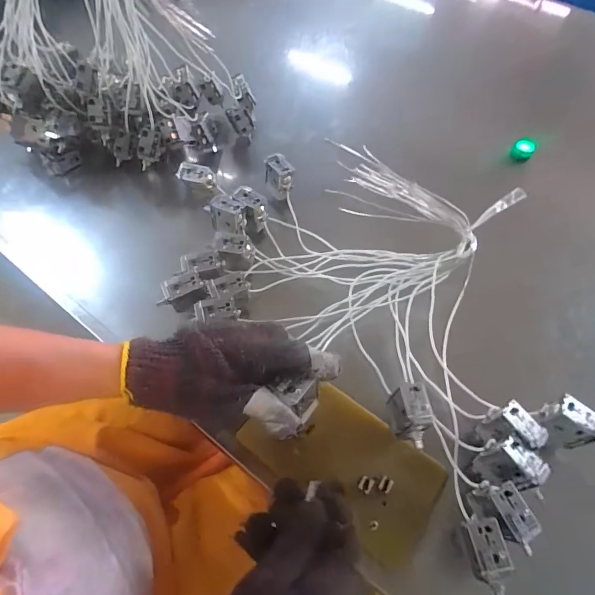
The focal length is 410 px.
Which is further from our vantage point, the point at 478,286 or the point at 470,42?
the point at 470,42

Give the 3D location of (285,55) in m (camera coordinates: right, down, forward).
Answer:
(-0.046, -0.892, 1.498)

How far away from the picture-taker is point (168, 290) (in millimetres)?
414

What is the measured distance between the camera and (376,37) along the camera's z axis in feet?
5.097

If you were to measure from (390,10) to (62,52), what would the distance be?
4.281 feet

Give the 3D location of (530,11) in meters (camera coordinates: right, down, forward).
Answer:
(0.796, -0.975, 1.390)

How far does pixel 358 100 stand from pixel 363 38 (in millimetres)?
268

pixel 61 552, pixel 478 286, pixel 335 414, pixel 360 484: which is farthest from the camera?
pixel 478 286

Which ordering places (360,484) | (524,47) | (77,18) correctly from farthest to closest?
(524,47), (77,18), (360,484)

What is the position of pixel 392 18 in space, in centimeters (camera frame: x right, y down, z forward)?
(35.2, -103.0, 150.3)

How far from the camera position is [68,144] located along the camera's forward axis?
559 millimetres

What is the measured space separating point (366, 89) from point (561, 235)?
1296 mm

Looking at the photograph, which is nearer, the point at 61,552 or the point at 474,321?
the point at 61,552

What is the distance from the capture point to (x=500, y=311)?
0.795m

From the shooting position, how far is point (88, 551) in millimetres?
319

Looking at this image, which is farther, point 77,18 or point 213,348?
point 77,18

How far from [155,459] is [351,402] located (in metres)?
0.243

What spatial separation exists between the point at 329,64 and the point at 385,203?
1367 mm

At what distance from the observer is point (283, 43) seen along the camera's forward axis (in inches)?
57.21

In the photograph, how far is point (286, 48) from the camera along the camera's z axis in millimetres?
1469

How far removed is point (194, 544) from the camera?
40.3cm

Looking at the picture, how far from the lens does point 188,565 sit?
378mm

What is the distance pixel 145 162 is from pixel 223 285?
23.8 centimetres
